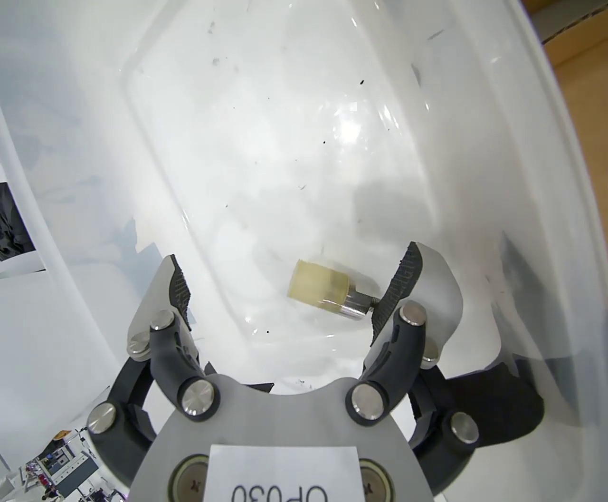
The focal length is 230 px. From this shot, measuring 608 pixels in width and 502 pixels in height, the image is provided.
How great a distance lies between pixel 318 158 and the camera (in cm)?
13.7

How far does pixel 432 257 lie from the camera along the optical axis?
0.088 metres

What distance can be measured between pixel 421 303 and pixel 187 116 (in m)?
0.193

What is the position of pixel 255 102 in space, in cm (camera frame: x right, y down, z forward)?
(-1.8, -9.2, 14.4)

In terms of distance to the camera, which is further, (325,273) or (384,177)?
(325,273)

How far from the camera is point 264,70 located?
0.446 ft

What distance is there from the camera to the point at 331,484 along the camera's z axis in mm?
45

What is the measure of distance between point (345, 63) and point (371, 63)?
1.4 cm

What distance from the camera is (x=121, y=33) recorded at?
0.580 ft

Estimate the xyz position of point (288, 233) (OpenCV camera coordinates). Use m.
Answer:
(0.002, -0.009, 0.162)

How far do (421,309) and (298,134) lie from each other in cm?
11.6

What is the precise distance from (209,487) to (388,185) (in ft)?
0.443

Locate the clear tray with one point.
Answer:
[475, 142]

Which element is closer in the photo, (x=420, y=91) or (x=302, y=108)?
(x=420, y=91)

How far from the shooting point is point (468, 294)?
119 millimetres

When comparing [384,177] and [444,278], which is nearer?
[444,278]

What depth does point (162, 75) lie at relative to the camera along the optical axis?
17.1cm

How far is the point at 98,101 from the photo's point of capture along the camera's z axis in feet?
0.708
